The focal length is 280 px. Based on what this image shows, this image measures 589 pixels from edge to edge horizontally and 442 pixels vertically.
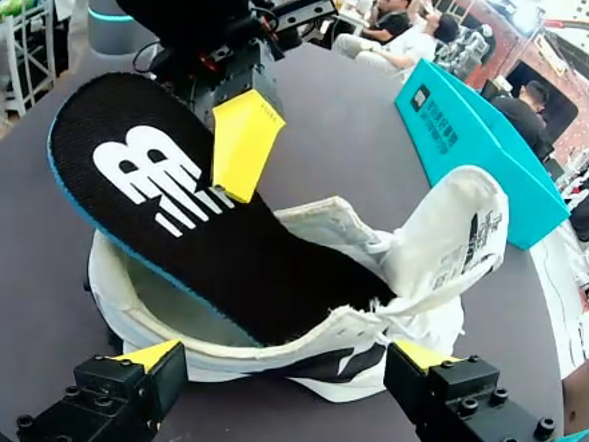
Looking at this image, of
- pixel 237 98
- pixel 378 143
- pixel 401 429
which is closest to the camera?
pixel 237 98

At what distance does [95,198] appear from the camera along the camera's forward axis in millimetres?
62

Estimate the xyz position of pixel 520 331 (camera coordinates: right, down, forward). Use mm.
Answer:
(354, 162, 306)

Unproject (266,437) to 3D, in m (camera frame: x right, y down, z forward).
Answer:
(-0.019, 0.151, 0.154)

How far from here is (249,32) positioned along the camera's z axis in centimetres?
11.8

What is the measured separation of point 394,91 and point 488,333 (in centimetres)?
64.3

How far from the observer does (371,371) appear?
163 mm

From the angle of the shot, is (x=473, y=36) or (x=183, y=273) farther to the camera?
(x=473, y=36)

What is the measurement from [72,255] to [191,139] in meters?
0.180

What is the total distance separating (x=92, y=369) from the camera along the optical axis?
2.28 inches

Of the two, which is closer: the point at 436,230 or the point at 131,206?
the point at 131,206

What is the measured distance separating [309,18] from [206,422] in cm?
25.4

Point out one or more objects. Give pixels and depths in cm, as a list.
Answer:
- black insole (198, 218): 9.2 cm

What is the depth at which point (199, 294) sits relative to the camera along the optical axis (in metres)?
0.088

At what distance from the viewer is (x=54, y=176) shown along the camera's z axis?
0.697 feet

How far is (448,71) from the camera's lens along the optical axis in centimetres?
372.0

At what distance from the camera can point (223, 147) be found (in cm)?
9.9

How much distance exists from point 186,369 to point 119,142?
3.65 inches
